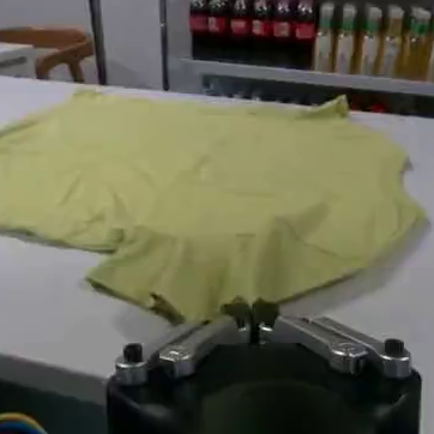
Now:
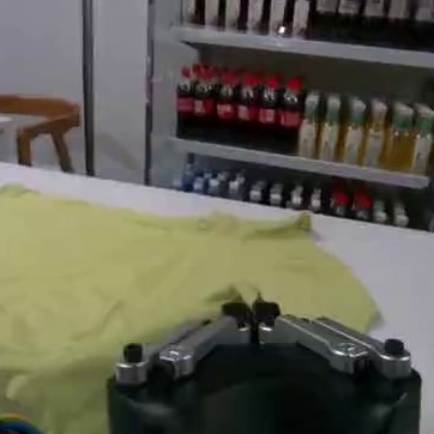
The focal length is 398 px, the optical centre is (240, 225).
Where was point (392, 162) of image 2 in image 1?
[409, 71]
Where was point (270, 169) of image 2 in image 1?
[287, 86]
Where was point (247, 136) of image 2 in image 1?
[261, 53]
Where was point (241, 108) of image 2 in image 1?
[255, 23]
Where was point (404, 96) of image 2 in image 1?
[420, 1]
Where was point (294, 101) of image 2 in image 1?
[308, 12]
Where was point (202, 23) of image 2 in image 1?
out of view
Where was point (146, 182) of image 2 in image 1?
hidden
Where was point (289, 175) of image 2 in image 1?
[305, 91]
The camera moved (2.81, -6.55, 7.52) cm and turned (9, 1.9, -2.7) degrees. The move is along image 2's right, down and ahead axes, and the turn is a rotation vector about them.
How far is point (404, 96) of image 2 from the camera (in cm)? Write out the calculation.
Same point in image 1: (420, 1)
Lens distortion: small
Corrected for the turn = (420, 1) rotated by (-9, -1.9, 2.7) degrees = (401, 87)
Disparity in y = 87 - 96 = -9 px, too small to triangulate
Depth ≈ 151.2 cm
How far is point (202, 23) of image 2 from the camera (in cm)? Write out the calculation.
Same point in image 1: out of view, so can't triangulate
Depth ≈ 129.4 cm
